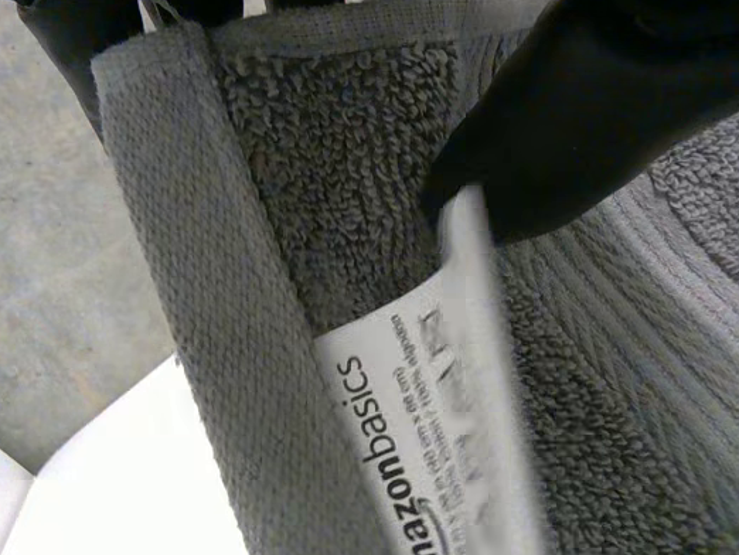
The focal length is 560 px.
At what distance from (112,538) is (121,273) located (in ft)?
0.928

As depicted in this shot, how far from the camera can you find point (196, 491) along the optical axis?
1.017 ft

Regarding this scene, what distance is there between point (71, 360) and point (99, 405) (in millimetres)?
54

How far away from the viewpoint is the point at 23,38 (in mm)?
479

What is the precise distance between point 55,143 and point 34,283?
0.131 meters

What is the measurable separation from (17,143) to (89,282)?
0.450 ft

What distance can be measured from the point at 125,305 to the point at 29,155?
0.523 feet

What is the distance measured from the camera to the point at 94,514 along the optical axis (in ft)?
1.211

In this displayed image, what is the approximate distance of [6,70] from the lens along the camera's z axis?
1.574ft

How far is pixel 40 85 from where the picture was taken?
1.609 feet

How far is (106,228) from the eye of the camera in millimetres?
530

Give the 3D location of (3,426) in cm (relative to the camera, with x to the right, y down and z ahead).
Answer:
(-35.1, 14.4, 53.2)

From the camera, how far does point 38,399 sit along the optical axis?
539 millimetres

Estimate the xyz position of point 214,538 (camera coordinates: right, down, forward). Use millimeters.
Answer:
(-74, 125, 263)

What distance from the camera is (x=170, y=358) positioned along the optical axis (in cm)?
56.5

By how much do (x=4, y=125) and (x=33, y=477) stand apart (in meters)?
0.326

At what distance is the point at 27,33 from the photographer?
1.575 ft

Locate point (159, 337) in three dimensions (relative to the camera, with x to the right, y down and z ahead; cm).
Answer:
(-21.3, 6.1, 56.4)
